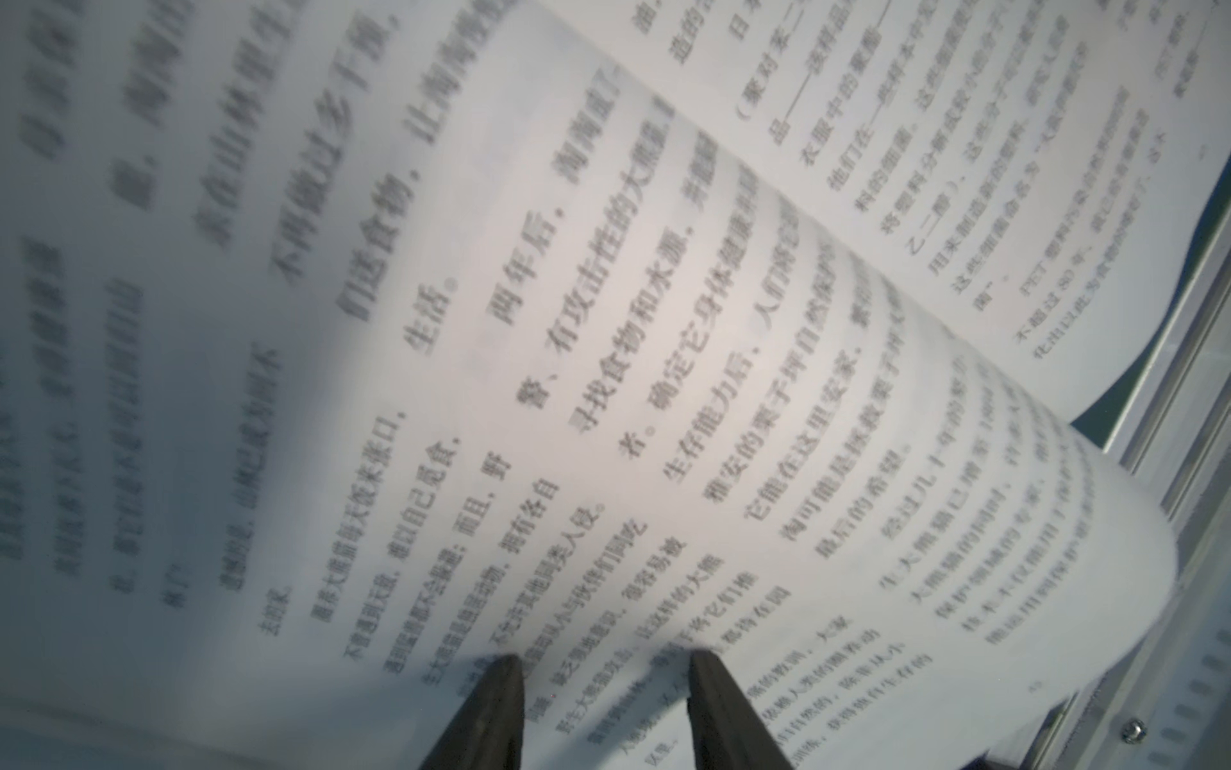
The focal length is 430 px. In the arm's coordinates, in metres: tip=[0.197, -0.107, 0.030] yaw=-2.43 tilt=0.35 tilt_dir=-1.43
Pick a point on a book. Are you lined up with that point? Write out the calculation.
Book: at (587, 338)
Where the gripper would land: (610, 641)
Offset right in the picture ≈ -0.008 m
Offset up in the picture ≈ 0.063 m
Picture right, in the arm's axes = (cos(yaw), sin(yaw)) = (cos(-2.43), sin(-2.43)) = (-0.757, -0.653)
Picture up, in the arm's axes = (-sin(yaw), cos(yaw)) = (0.653, -0.757)
Move = offset right × picture right + offset up × picture up = -0.008 × (-0.757, -0.653) + 0.063 × (0.653, -0.757) = (0.047, -0.042) m
Goal = tip + move = (0.197, -0.107) + (0.047, -0.042) = (0.244, -0.149) m
Distance to move = √(0.047² + (-0.042)²) = 0.063 m
Lined up (within 0.02 m)? 0.063 ≥ 0.02, so no
